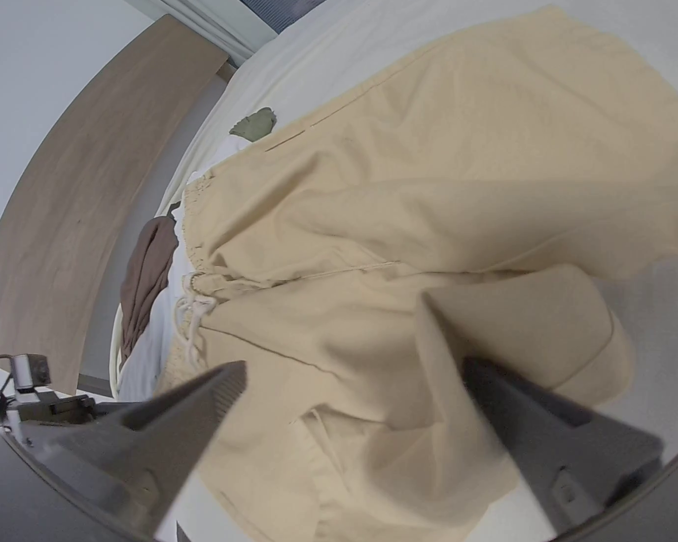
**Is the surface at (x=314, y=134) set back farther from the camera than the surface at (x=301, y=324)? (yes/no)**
Yes

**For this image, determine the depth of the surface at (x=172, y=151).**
Approx. 787 mm

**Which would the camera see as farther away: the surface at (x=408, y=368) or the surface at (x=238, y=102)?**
The surface at (x=238, y=102)

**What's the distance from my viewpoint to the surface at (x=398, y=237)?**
Approx. 120 mm

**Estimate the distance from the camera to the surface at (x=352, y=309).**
Approx. 147 mm

